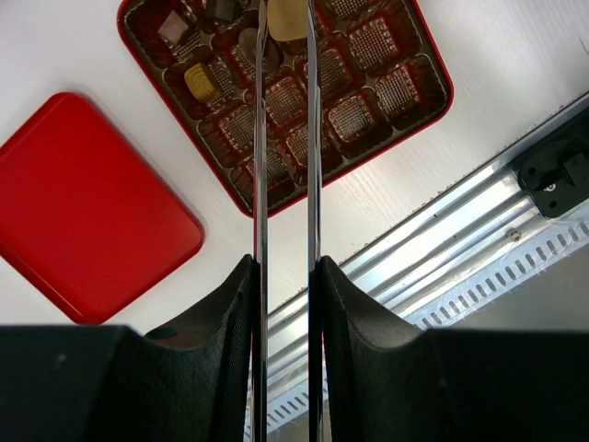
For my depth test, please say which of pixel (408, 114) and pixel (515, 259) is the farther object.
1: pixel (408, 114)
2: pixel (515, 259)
2
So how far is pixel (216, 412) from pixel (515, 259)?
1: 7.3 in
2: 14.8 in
2
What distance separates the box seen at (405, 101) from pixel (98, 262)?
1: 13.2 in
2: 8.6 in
1
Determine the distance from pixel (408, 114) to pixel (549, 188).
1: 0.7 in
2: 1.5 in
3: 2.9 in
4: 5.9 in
4
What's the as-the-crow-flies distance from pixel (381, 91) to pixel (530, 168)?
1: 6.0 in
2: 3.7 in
1
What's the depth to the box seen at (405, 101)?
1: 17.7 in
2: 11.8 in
2
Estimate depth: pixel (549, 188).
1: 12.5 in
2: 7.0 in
1
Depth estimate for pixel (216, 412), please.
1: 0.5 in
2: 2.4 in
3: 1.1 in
2
